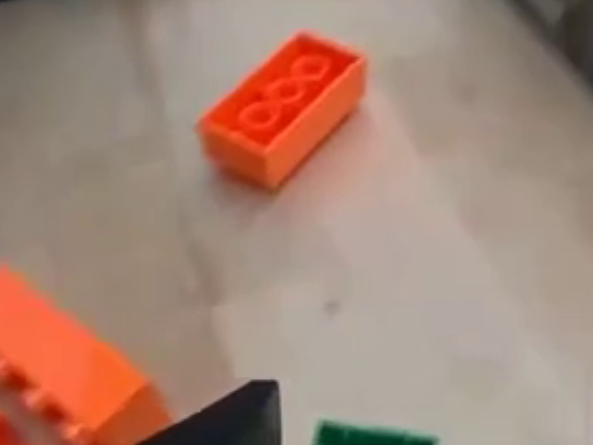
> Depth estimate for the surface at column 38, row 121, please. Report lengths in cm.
30.8 centimetres
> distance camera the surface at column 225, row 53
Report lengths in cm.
32.7 centimetres
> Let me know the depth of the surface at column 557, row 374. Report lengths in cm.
20.4 centimetres
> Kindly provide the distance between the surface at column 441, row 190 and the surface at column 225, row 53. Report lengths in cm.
12.5 centimetres
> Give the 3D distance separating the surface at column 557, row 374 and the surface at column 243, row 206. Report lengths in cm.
12.6 centimetres
